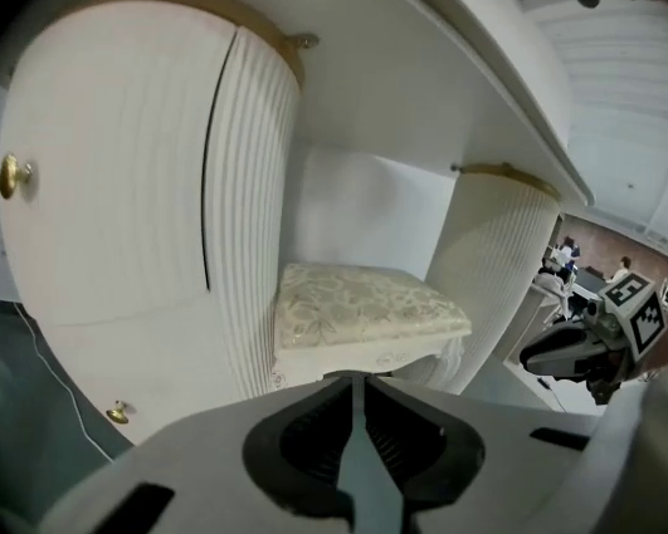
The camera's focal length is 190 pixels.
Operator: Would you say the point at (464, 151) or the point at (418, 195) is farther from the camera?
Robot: point at (418, 195)
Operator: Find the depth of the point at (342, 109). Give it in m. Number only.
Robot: 0.318
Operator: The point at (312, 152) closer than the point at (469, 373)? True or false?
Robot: false
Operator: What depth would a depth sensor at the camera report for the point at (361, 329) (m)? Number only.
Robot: 0.249
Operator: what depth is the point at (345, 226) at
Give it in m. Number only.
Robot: 0.688
